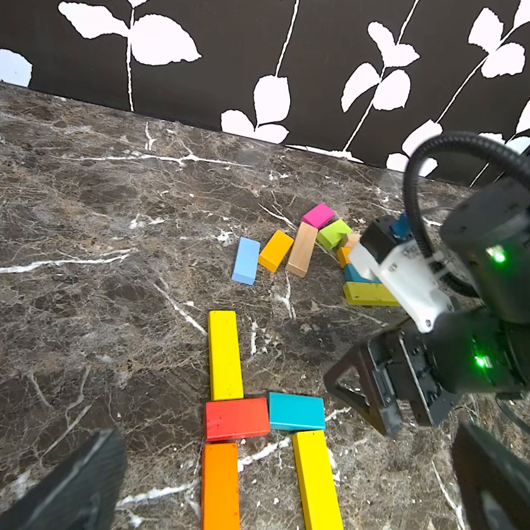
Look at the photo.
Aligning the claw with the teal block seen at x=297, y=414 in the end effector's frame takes 0.6 in right and 8.0 in down.
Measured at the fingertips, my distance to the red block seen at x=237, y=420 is 9.7 in.
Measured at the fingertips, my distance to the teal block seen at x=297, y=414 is 10.5 in.
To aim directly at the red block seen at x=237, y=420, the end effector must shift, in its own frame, down.
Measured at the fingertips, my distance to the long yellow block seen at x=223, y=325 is 11.3 in.
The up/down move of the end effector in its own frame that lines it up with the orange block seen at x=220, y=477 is 7.9 in down.
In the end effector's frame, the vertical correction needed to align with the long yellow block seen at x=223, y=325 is 5.9 in down.
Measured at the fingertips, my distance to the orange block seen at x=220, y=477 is 9.3 in.
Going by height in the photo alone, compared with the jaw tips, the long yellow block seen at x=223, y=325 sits higher.
